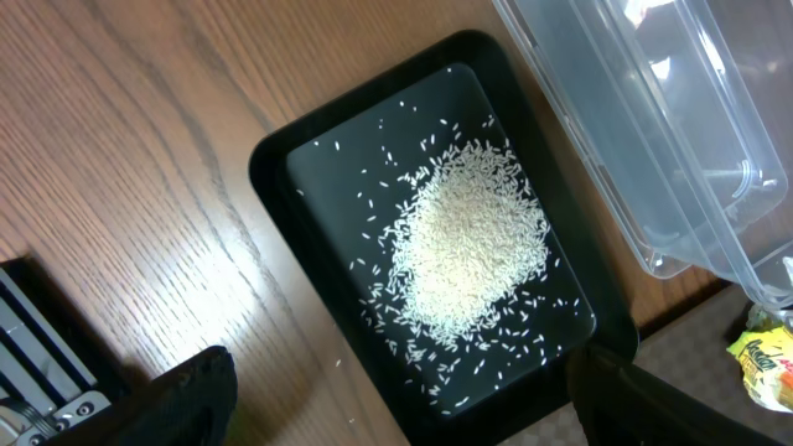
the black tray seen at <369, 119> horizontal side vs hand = left
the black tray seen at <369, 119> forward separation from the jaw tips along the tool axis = 229 mm
